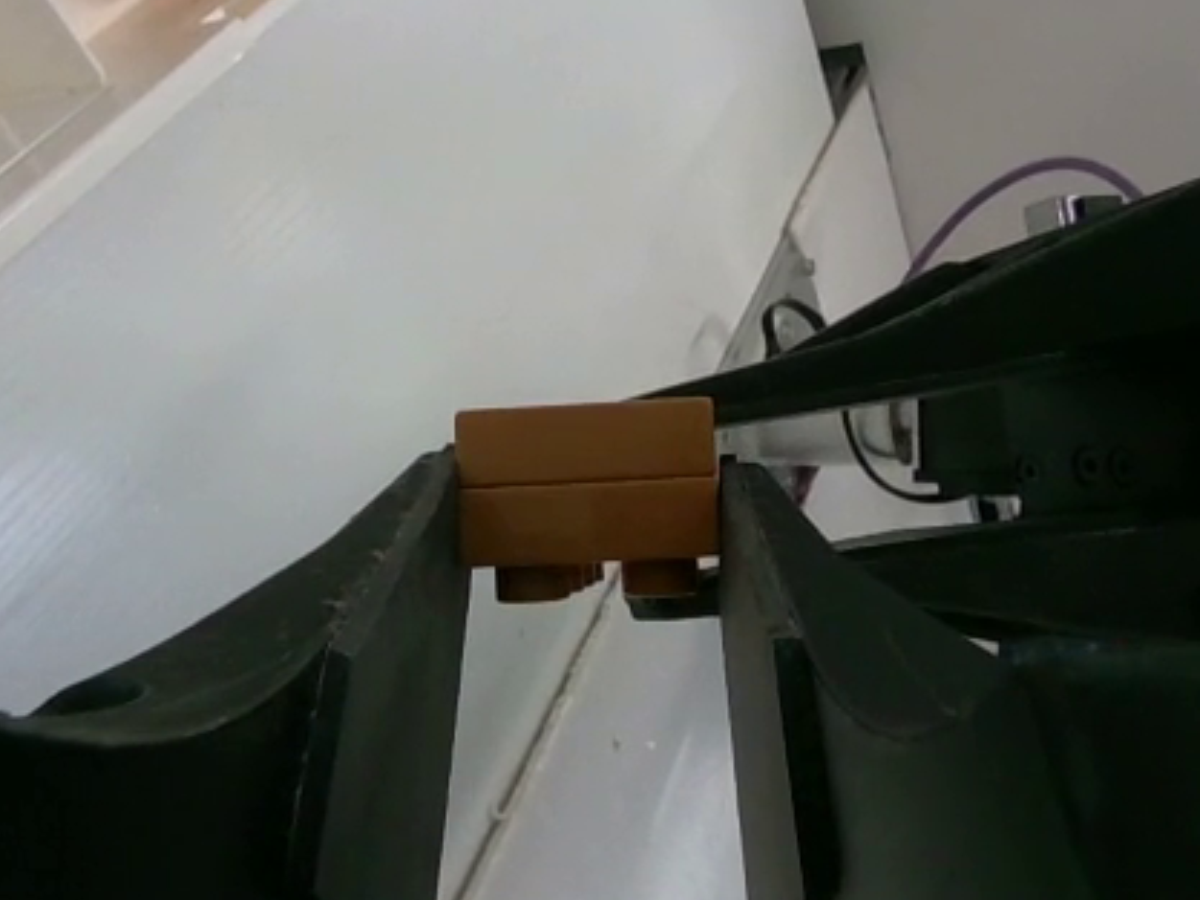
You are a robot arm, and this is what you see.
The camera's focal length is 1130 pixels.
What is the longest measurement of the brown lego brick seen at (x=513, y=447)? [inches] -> Around 1.2 in long.
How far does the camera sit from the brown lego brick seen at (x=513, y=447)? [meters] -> Roughly 0.137 m from the viewpoint.
